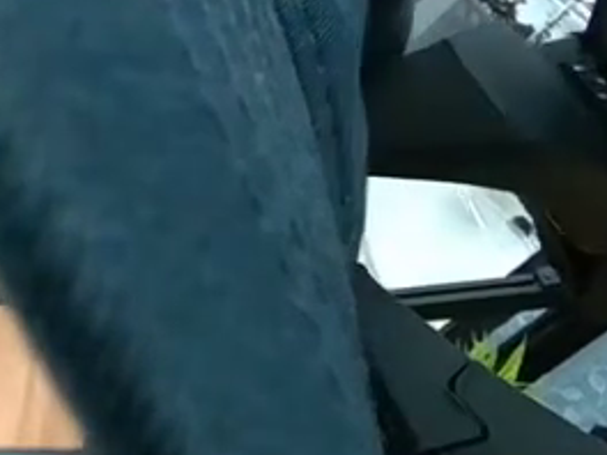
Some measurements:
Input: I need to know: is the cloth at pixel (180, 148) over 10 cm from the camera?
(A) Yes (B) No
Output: B
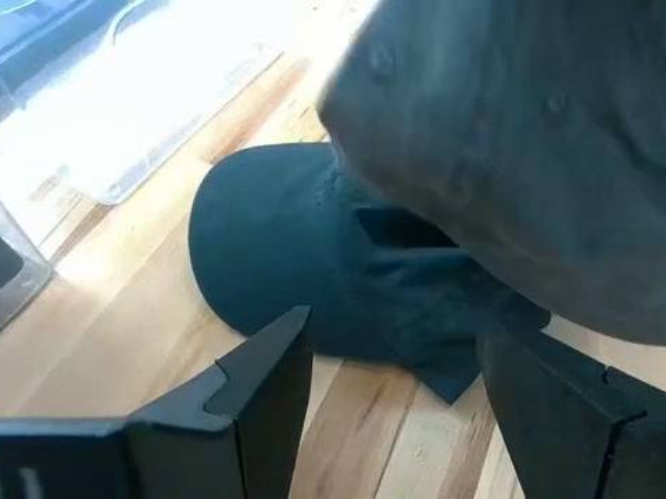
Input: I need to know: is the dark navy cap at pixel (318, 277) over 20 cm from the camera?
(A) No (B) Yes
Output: B
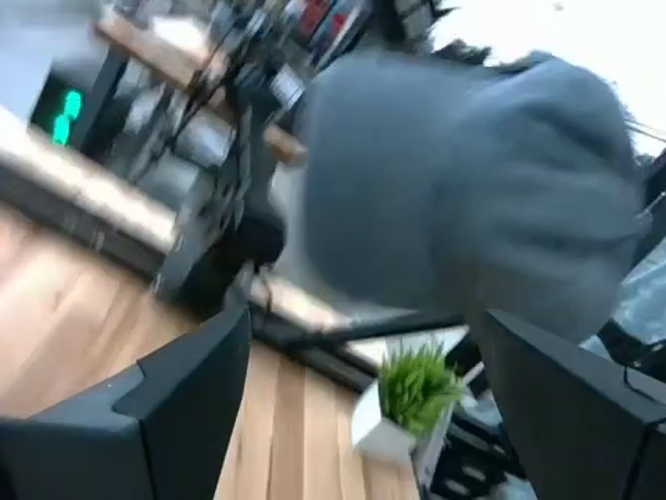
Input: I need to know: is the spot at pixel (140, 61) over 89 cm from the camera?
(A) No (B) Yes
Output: B
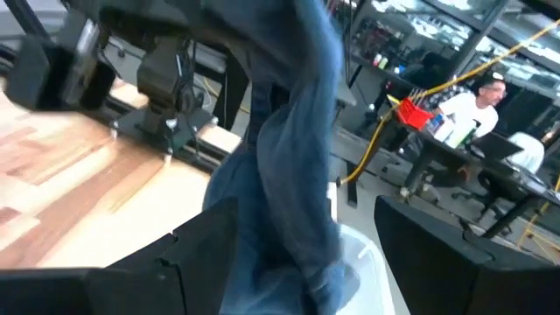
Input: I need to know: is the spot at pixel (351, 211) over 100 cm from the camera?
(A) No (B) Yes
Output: B
